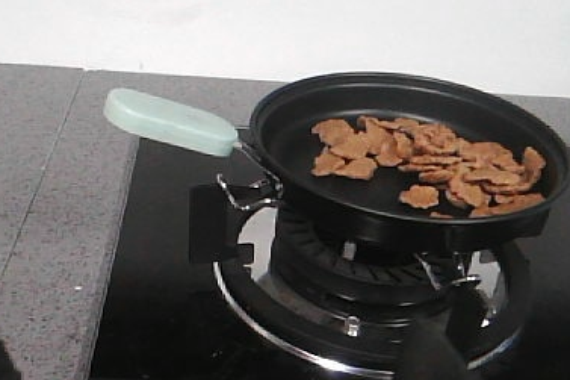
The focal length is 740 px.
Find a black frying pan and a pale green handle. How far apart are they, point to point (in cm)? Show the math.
Black frying pan: at (351, 209), depth ≈ 33.1 cm
Pale green handle: at (147, 115), depth ≈ 33.0 cm
Offset in the image plane ≈ 10.0 cm
Depth offset = 33.1 − 33.0 = 0.1 cm
Distance = √(offset in the image plane² + depth offset²) = √(10.0² + 0.1²) = 10.0 cm
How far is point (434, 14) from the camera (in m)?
0.62
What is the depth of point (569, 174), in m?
0.36
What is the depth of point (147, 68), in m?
0.65
